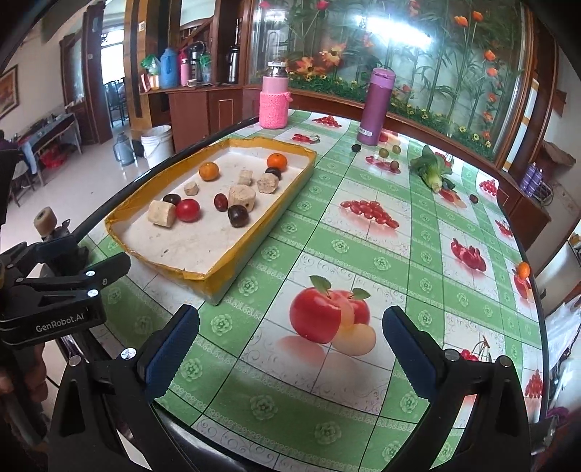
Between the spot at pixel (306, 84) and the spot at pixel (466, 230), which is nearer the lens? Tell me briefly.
The spot at pixel (466, 230) sits closer.
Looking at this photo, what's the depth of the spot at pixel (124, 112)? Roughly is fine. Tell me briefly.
About 2.86 m from the camera.
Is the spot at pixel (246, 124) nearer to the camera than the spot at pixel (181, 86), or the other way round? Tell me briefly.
Pretty sure it's the spot at pixel (246, 124).
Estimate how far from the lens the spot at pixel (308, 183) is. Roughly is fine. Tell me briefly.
Maybe 0.36 m.
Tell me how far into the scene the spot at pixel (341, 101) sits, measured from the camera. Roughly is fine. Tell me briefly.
That's 1.09 m.
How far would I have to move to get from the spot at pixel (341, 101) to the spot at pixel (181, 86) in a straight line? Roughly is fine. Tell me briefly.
Approximately 1.17 m.
